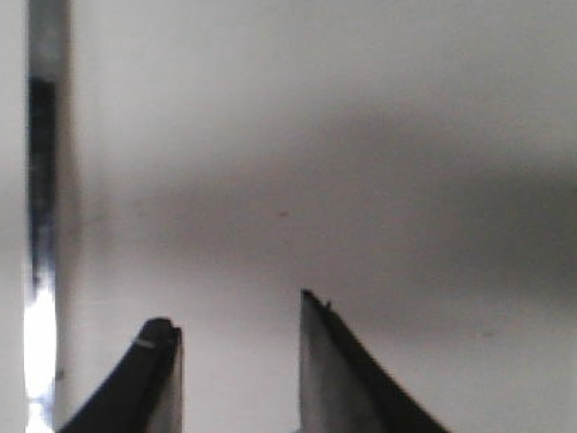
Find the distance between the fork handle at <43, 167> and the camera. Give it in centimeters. 16.8 cm
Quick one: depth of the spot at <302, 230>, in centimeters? 17.8 cm
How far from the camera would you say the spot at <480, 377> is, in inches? 7.4 in
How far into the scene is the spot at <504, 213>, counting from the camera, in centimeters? 18.2 cm
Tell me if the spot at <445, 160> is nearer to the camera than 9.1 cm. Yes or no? no
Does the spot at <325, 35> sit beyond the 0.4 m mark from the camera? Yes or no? no
